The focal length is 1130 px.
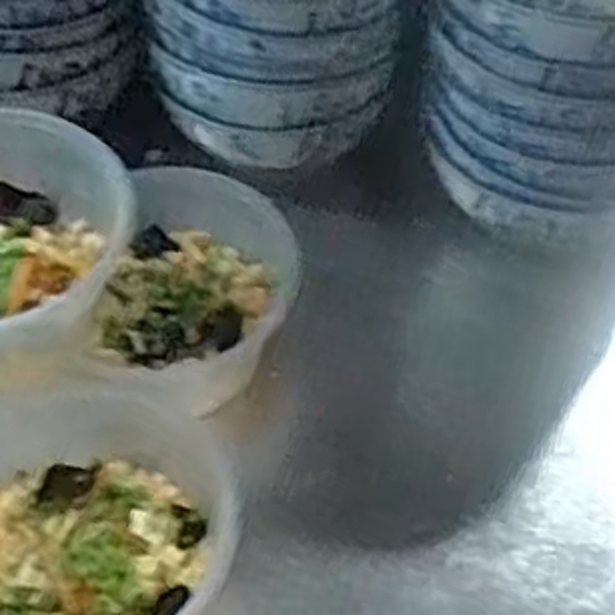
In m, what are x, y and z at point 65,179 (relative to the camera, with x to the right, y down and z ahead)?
(-0.143, -0.076, 0.661)

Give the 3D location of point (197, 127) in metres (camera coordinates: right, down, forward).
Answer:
(-0.081, -0.132, 0.821)

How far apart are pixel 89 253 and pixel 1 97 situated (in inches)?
9.55

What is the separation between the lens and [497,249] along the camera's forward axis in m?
0.824

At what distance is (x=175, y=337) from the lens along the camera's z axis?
2.318 ft

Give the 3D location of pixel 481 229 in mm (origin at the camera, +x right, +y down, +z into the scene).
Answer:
(127, -57, 825)

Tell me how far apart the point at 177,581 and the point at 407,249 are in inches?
12.80

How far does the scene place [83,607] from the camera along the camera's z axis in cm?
59.5

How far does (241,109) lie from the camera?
2.609ft

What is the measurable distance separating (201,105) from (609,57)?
292 millimetres

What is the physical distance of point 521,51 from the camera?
2.149 feet

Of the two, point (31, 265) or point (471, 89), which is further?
point (471, 89)

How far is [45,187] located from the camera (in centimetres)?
66.3

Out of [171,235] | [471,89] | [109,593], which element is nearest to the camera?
[109,593]

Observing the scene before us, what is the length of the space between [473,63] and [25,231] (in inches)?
11.36

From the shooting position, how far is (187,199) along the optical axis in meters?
0.757

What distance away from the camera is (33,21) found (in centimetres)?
78.0

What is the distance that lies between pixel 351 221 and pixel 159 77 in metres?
0.175

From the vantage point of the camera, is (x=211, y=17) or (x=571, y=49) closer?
(x=571, y=49)

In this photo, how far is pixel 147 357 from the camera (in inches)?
27.92

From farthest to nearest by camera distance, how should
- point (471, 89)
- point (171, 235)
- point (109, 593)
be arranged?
point (171, 235)
point (471, 89)
point (109, 593)

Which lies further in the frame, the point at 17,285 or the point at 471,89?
the point at 471,89

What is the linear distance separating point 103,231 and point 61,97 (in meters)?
0.213
